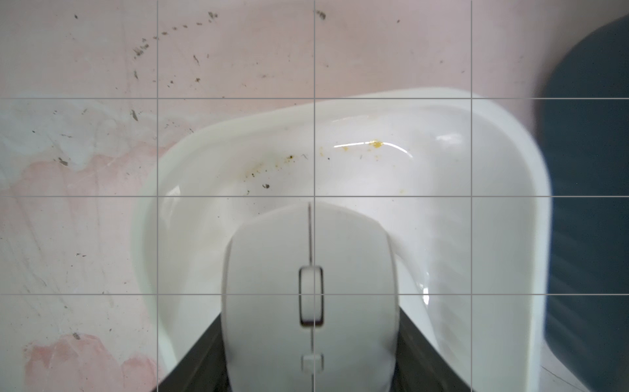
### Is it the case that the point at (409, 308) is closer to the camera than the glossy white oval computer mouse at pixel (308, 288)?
no

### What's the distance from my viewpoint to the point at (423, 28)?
roughly 13.0 cm

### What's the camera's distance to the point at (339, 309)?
roughly 6.5 cm

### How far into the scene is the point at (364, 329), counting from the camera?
roughly 6.6 cm

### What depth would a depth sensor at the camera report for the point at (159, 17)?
roughly 12.7 cm

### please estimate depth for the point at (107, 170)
roughly 14.4 cm

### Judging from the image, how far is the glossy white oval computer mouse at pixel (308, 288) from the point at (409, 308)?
roughly 14.2 cm

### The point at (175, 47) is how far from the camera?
roughly 13.0 cm

